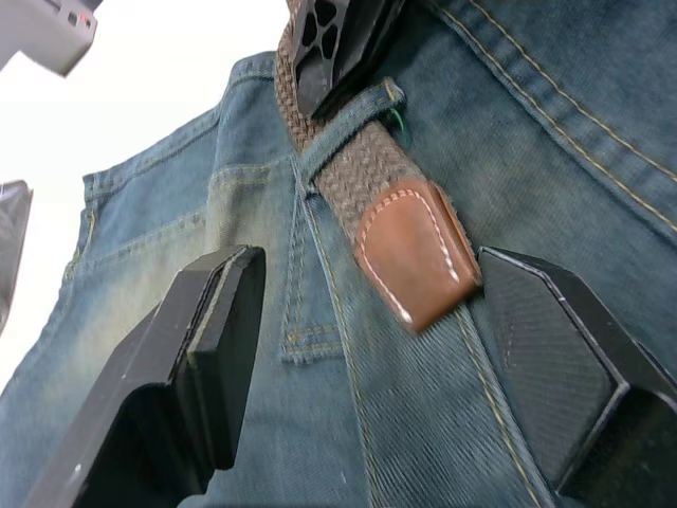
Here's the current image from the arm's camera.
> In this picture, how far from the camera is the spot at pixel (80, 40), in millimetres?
That's 521 millimetres.
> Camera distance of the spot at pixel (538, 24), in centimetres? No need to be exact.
The spot at pixel (538, 24) sits about 11 centimetres away.
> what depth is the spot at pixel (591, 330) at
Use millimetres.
The camera is 63 millimetres from the spot at pixel (591, 330).
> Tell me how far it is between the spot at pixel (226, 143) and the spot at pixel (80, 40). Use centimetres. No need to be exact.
Around 47 centimetres.
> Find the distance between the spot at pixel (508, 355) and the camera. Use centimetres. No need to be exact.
Roughly 9 centimetres.
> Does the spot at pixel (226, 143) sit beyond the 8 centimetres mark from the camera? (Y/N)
Y
